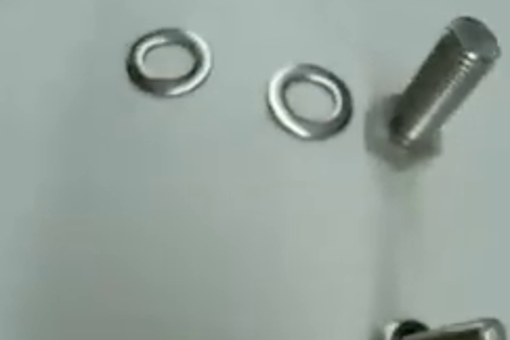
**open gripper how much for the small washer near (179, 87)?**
about 1.4 in

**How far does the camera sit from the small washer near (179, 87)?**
about 6.8 in

